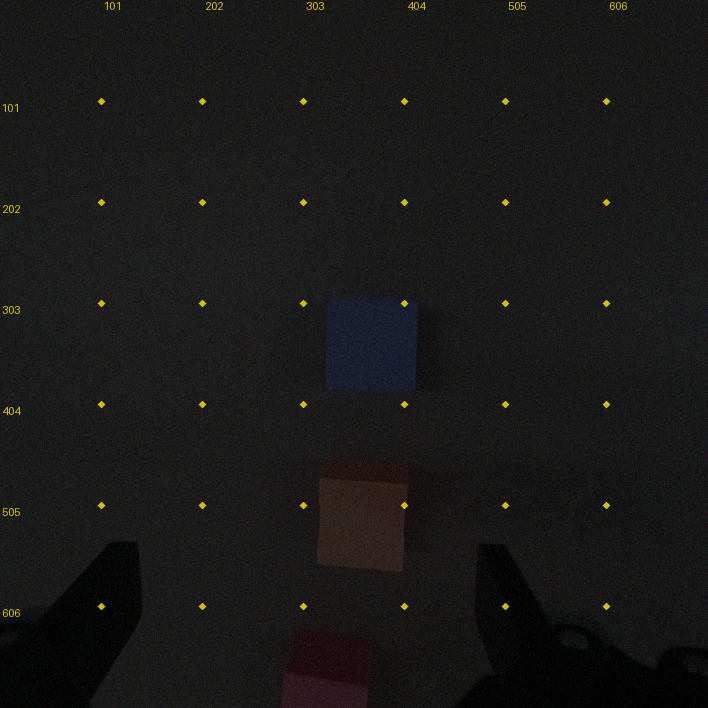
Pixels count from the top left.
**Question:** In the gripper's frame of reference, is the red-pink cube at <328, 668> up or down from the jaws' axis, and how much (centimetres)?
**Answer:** Go 18.4 centimetres down.

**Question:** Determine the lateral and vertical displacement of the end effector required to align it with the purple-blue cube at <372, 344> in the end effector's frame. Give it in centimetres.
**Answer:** Just 2.9 centimetres to the right and 5.4 centimetres up.

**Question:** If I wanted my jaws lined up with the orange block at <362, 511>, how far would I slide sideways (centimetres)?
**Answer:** 2.2 centimetres to the right.

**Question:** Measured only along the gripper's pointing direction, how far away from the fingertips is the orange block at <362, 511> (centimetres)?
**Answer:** 22.2 centimetres in the pointing direction.

